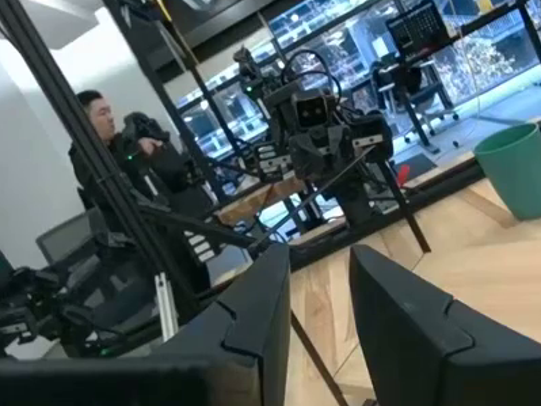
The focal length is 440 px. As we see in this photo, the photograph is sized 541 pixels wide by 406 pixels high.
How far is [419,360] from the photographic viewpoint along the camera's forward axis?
69 millimetres

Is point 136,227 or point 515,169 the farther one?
point 136,227

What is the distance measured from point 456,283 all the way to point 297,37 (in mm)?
4437

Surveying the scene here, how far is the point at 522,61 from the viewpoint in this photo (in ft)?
13.691

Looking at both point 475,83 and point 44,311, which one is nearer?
point 44,311

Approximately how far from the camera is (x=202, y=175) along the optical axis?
2279mm

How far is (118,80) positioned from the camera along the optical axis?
4457mm

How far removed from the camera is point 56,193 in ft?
13.798

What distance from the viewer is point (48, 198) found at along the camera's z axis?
422.4 cm

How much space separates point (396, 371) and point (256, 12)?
189.59 inches

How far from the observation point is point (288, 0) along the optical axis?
439.9 cm

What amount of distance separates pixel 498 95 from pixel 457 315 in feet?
16.067

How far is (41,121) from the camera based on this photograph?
160.85 inches

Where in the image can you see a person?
(107, 128)

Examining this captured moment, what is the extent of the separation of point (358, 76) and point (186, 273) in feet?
13.278

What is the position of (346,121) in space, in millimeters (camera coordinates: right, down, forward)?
(105, -112, 601)

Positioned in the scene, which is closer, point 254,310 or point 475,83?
point 254,310

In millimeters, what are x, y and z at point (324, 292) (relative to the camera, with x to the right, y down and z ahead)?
(80, 130, 646)
